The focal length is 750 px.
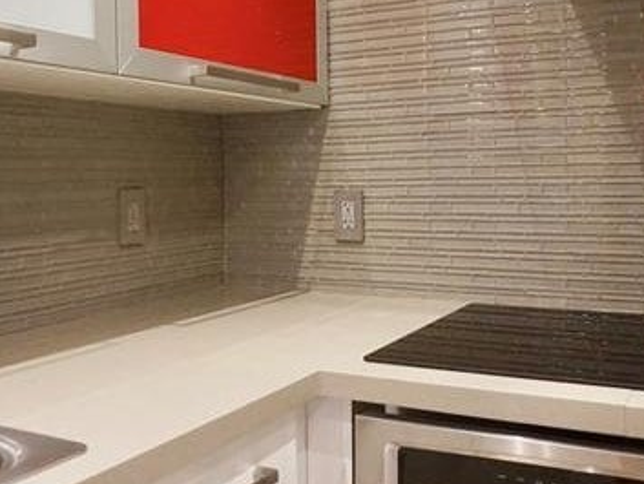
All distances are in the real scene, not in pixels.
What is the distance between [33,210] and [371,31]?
0.82 m

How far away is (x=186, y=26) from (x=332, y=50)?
21.2 inches

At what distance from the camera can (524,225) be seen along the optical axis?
156cm

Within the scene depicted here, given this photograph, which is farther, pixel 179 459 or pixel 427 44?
pixel 427 44

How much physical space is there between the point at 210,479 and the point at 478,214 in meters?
0.89

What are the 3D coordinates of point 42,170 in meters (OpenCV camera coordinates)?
(-0.52, -0.13, 1.41)

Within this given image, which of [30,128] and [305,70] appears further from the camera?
[305,70]

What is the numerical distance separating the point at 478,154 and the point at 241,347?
685mm

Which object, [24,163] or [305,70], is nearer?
[24,163]

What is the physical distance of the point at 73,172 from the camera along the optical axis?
4.85ft

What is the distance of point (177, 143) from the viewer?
1.76 meters

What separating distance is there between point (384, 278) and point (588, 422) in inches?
32.5

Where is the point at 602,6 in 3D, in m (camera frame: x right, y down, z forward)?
(0.55, -0.46, 1.45)

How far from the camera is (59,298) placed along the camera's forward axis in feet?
4.82

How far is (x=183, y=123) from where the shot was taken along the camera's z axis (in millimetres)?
1778

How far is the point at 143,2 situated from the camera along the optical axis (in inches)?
46.1

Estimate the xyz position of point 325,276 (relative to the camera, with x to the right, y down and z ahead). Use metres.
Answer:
(0.01, 0.08, 1.80)

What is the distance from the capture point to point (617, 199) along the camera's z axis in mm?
1464

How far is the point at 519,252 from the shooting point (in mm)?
1571

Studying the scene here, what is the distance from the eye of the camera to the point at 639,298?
1.47 m

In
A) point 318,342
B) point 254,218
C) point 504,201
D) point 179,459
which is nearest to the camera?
point 179,459

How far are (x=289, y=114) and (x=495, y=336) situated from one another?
2.64ft

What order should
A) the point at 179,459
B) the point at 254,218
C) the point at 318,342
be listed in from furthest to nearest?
the point at 254,218 > the point at 318,342 > the point at 179,459
